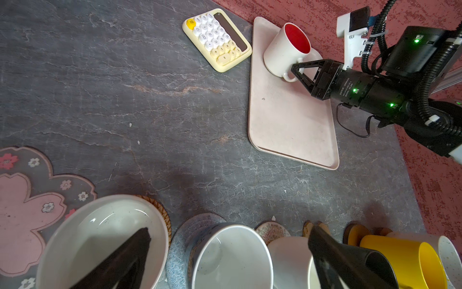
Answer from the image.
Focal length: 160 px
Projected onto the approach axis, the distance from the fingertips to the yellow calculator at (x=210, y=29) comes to 36cm.
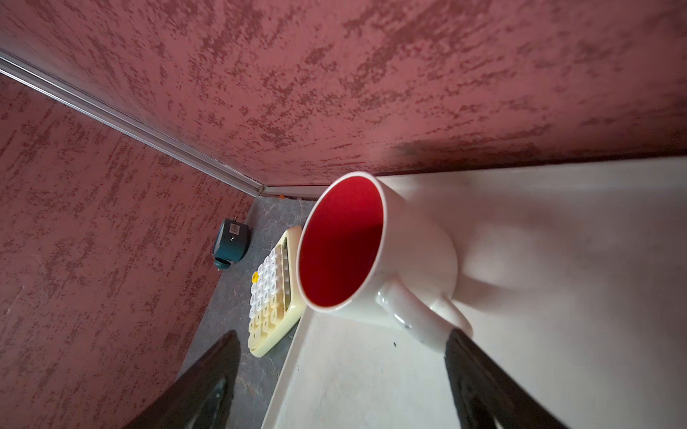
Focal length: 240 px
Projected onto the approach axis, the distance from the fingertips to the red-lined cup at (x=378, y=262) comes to 3cm.
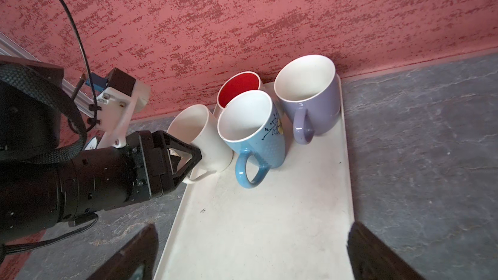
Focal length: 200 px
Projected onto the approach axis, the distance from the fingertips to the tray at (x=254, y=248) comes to 11cm.
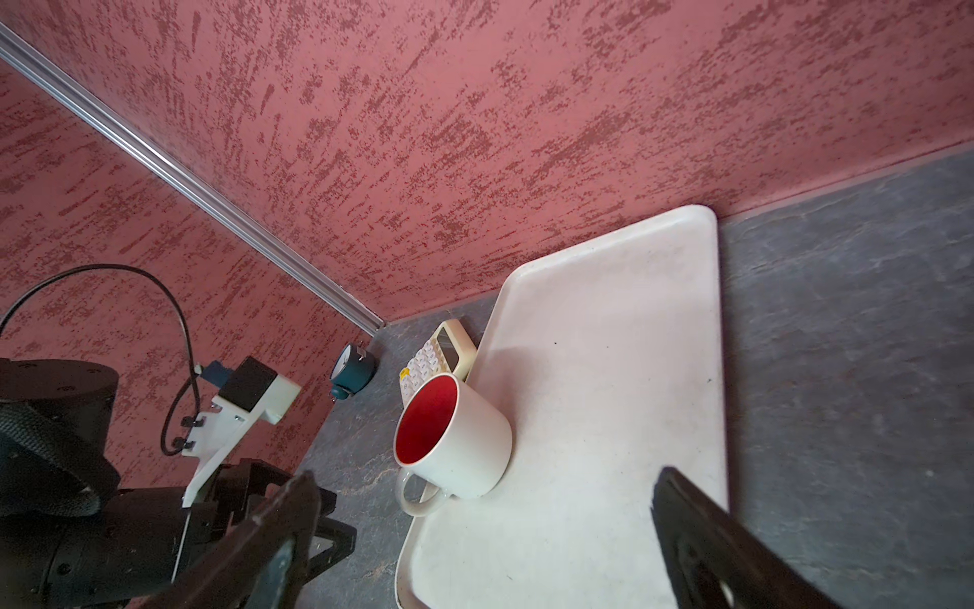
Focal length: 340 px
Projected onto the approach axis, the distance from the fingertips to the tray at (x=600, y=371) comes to 18cm.
